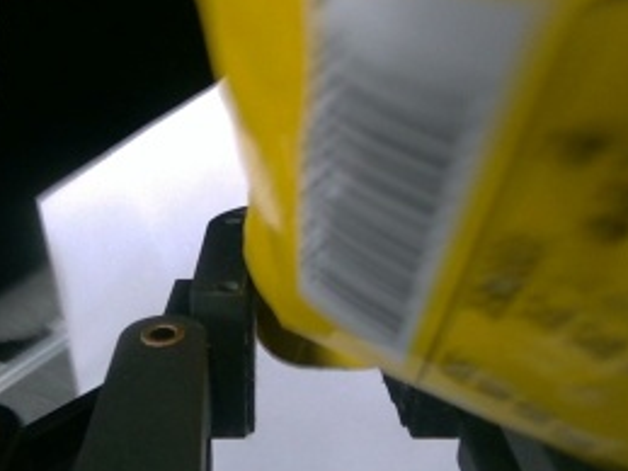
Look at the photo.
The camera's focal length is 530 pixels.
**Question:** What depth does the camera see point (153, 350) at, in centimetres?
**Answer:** 7.0

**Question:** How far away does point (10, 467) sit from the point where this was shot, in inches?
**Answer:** 2.2

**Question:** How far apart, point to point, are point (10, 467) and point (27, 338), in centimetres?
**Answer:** 143.9

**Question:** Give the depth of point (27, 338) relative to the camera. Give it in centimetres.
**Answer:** 129.2

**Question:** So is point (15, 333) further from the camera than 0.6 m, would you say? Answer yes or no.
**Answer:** yes

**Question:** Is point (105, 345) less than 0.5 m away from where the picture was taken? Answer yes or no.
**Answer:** yes

